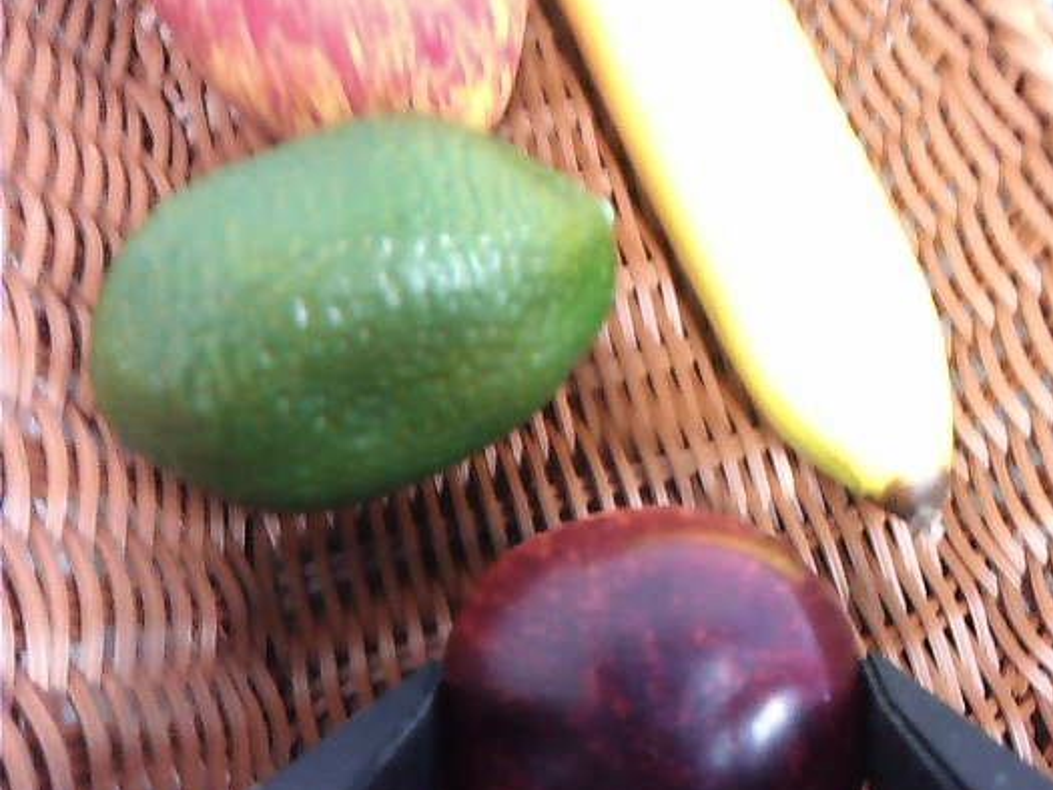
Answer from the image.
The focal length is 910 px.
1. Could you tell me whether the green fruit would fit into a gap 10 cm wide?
yes
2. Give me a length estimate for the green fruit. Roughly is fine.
The overall length of the green fruit works out to 9 cm.
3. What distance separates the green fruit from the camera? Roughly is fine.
The green fruit is at a depth of 13 cm.
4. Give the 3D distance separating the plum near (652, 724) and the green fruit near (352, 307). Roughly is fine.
The real-world distance between the plum and the green fruit is approximately 8 cm.
